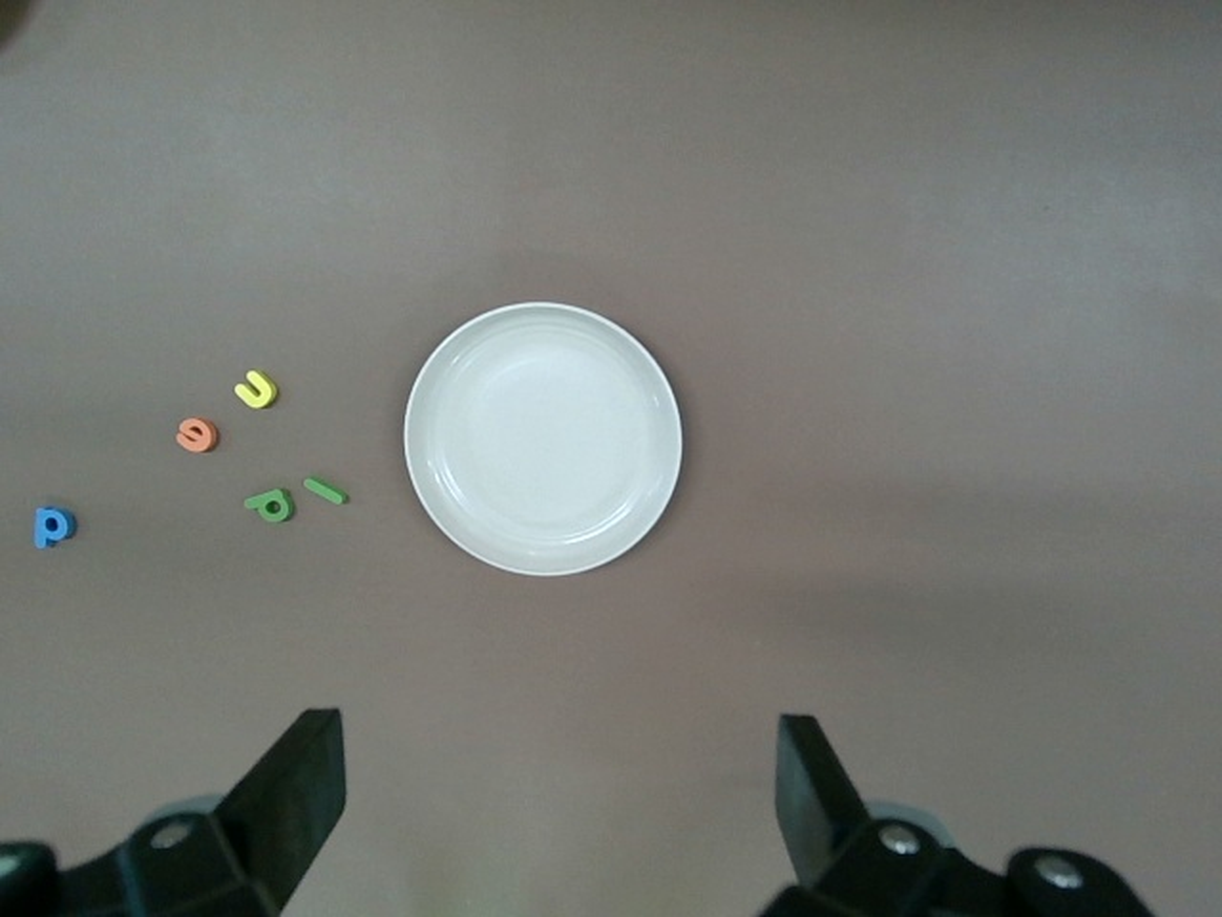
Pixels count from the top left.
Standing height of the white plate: 0.8 inches.
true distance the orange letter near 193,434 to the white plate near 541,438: 10.4 inches.
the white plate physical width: 7.8 inches.
